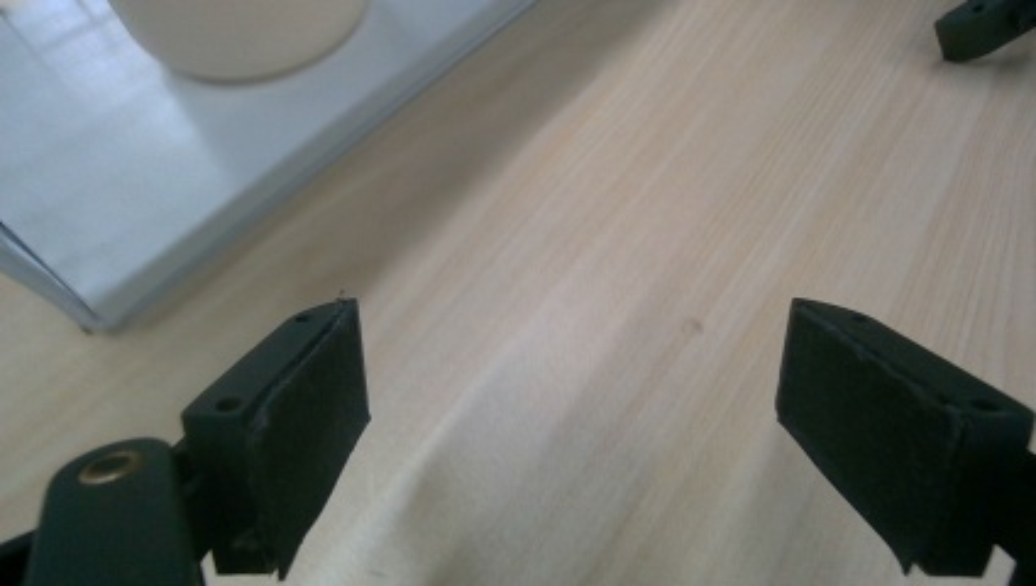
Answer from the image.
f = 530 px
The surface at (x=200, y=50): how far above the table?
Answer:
3 cm
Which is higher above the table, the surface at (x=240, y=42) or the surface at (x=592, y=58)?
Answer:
the surface at (x=240, y=42)
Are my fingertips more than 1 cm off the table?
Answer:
yes
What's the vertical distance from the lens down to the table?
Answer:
13 cm
